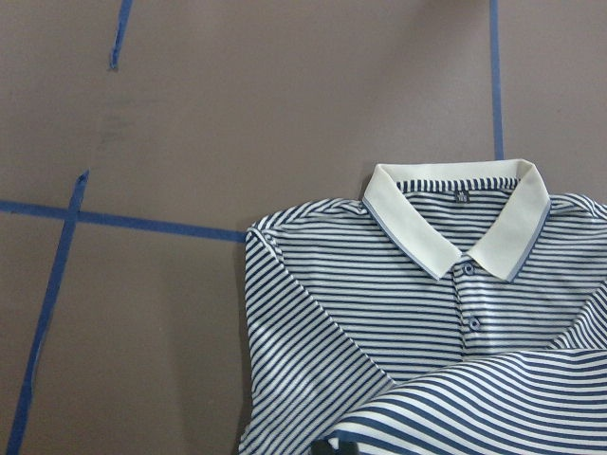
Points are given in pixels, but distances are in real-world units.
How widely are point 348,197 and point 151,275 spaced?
7.65 inches

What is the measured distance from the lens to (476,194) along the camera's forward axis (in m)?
0.439

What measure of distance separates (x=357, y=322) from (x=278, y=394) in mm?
91

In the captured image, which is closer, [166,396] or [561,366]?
[561,366]

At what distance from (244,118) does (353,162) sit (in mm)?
115

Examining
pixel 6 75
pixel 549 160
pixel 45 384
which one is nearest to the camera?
pixel 45 384

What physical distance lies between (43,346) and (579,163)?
547 millimetres

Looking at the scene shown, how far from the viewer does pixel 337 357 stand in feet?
1.231

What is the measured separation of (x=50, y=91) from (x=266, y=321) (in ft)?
0.973

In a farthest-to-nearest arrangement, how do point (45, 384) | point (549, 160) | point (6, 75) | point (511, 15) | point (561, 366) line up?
1. point (511, 15)
2. point (549, 160)
3. point (6, 75)
4. point (45, 384)
5. point (561, 366)

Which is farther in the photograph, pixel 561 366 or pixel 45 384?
pixel 45 384

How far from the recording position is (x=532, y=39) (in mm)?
507

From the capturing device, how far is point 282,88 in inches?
17.60

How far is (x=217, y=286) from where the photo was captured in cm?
38.7

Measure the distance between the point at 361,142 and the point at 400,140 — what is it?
0.135 feet

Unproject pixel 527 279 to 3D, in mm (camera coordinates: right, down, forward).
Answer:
(213, 47, 419)

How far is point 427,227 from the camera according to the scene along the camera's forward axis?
0.418 m

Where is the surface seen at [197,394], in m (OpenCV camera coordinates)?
(-0.087, 0.135, 0.361)

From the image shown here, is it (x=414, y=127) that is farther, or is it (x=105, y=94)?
(x=414, y=127)

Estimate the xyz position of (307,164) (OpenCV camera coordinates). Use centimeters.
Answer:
(0.4, -6.4, 43.0)

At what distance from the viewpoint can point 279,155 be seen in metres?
0.428

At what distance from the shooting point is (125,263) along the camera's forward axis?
15.00 inches

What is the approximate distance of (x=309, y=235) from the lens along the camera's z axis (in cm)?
40.5
